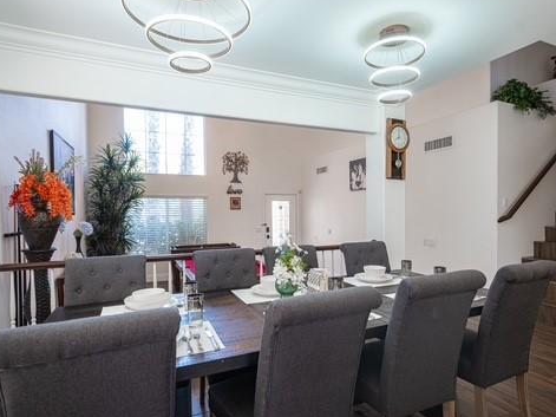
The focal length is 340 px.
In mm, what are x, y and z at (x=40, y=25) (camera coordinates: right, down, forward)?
(-1593, -1228, 2423)

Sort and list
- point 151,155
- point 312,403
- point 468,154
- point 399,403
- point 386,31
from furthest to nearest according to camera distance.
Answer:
point 151,155 > point 468,154 > point 386,31 > point 399,403 > point 312,403

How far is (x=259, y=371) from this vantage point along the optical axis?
1.21 metres

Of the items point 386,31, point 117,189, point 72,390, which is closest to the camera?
point 72,390

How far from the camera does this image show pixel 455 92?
4.77 metres

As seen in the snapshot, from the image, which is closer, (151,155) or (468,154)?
(468,154)

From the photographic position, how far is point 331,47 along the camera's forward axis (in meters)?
2.71

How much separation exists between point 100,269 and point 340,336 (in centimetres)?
164

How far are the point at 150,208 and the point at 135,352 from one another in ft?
21.4

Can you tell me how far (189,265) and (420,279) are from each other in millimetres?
3938

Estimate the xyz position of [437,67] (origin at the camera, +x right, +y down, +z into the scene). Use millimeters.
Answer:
(1439, -1263, 3085)

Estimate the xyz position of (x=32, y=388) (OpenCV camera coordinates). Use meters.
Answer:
(-0.65, 0.47, 0.92)

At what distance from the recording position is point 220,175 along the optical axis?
7.59 metres

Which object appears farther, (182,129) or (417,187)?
(182,129)

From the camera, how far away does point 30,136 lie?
328 cm

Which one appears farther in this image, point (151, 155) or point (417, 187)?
point (151, 155)

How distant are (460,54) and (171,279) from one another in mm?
3446

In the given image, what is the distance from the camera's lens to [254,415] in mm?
1265

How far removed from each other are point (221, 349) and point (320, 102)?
9.09 feet

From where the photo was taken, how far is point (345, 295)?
1.24m

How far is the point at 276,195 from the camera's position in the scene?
26.2ft

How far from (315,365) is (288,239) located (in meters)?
0.86

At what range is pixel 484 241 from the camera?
428 cm
